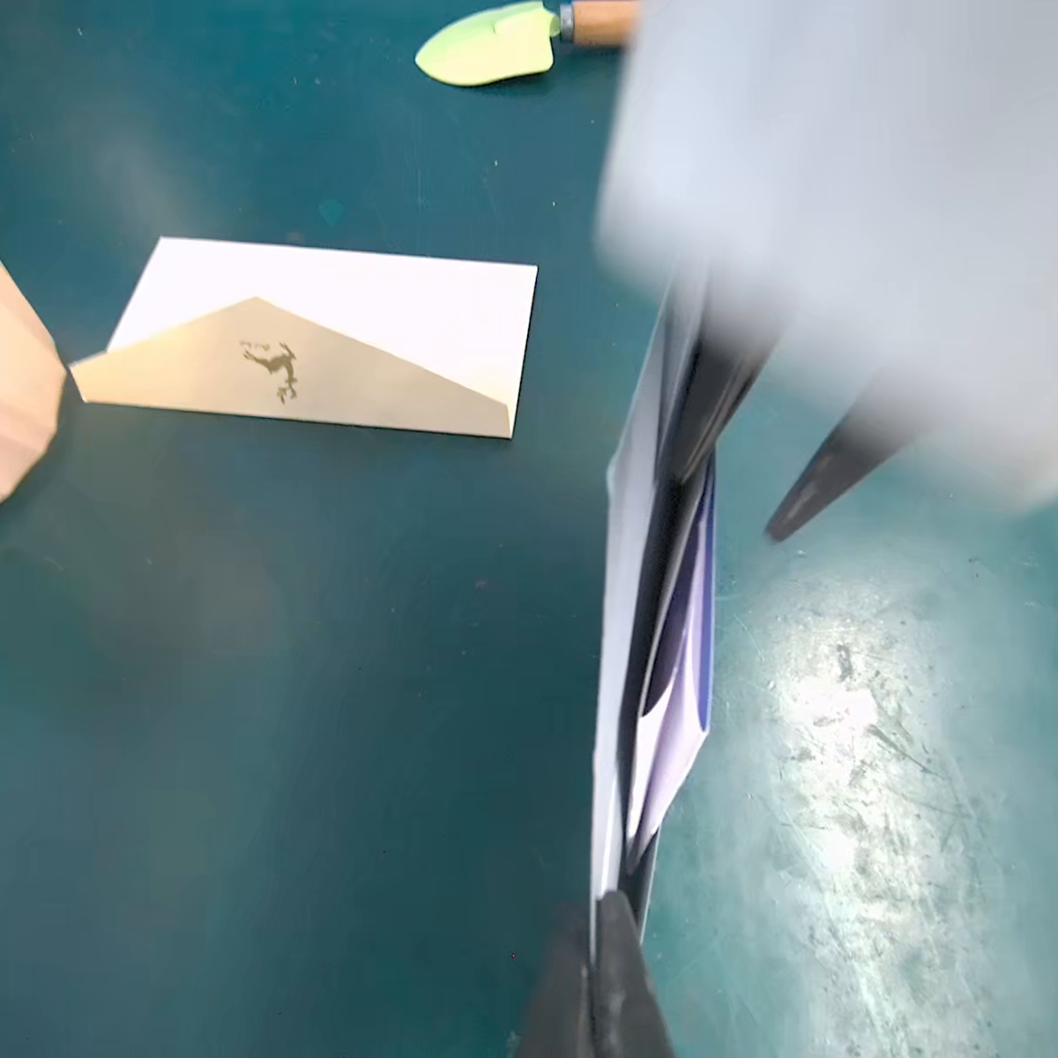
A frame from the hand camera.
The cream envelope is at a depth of 289 millimetres.
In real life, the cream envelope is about 211 millimetres long.
